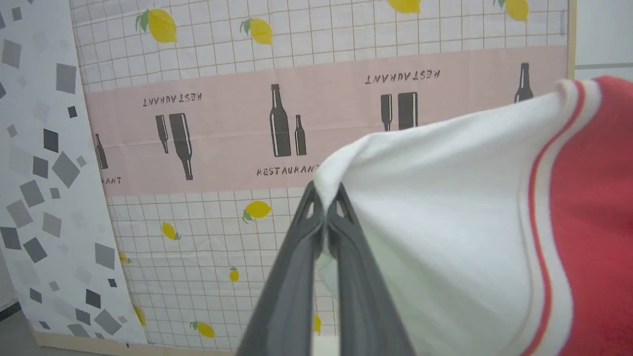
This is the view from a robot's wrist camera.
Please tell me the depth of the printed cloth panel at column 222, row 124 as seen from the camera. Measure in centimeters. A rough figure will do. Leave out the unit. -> 64
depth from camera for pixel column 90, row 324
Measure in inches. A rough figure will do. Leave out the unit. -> 33
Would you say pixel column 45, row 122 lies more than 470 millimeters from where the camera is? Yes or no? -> Yes.
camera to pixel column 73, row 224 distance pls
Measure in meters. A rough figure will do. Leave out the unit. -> 0.75
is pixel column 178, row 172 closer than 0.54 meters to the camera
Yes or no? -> No.
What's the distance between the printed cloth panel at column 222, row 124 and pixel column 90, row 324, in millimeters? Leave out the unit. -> 922
